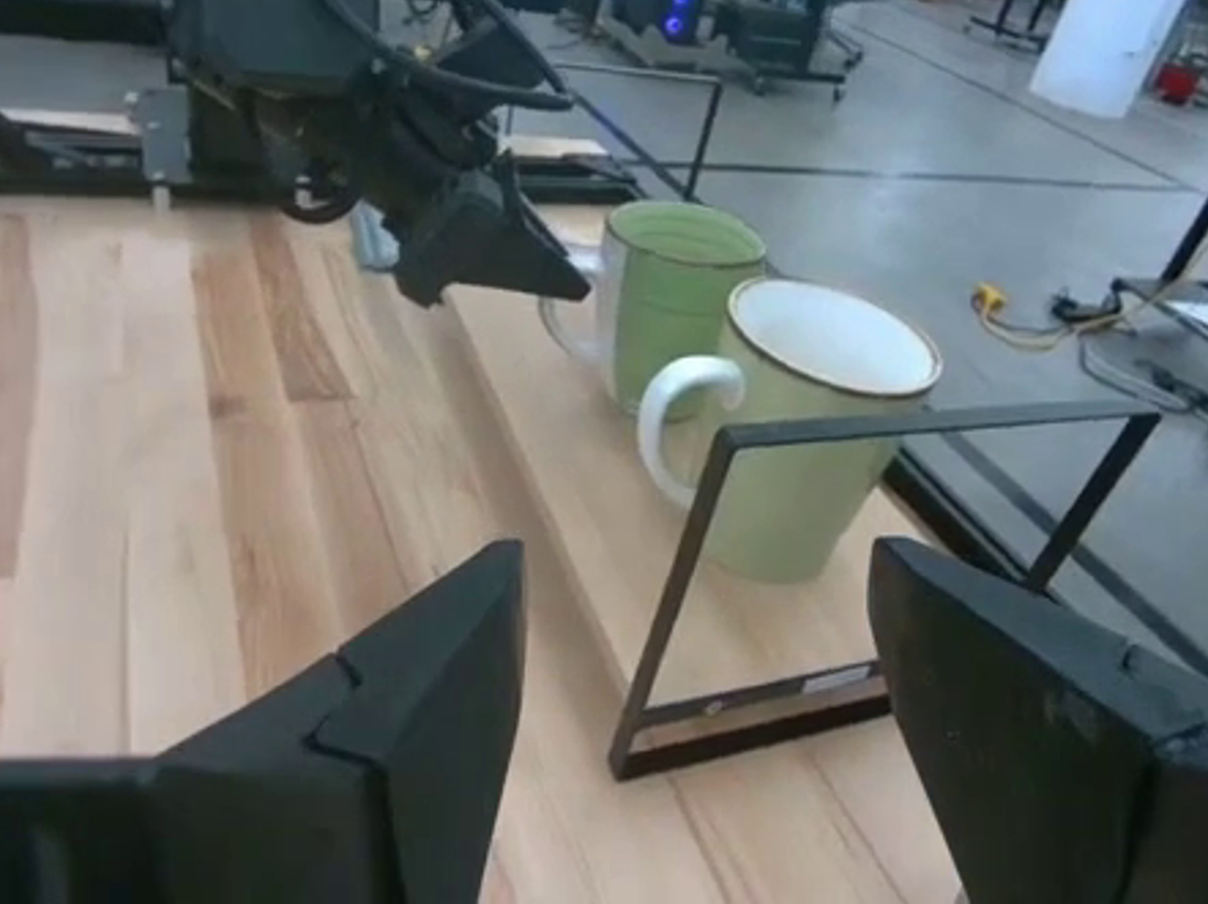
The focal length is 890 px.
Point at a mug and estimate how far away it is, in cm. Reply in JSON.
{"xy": [662, 274], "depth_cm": 44.8}
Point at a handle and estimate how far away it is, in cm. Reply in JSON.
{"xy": [695, 372], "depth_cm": 36.3}
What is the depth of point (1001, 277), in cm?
338.2
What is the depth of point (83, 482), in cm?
44.5
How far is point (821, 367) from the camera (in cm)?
37.8
